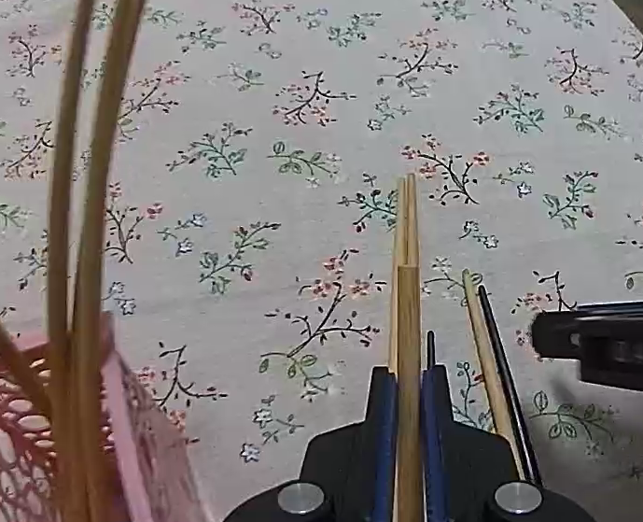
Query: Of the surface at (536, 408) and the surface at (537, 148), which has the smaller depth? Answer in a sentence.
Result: In this photo, of the surface at (536, 408) and the surface at (537, 148), the one closer to the camera is the surface at (536, 408).
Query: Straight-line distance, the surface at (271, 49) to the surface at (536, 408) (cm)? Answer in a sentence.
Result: Measured in 3D, the distance from the surface at (271, 49) to the surface at (536, 408) is 30.5 centimeters.
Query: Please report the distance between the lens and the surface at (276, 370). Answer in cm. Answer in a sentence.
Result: The surface at (276, 370) is at a depth of 27.0 centimeters.
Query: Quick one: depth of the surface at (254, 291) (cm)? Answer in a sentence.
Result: In camera coordinates, the surface at (254, 291) has a depth of 29.5 centimeters.
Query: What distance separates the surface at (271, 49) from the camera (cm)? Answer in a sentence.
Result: The distance from the camera to the surface at (271, 49) is 40.3 centimeters.
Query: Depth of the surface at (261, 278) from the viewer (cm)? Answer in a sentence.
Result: In camera coordinates, the surface at (261, 278) has a depth of 29.9 centimeters.
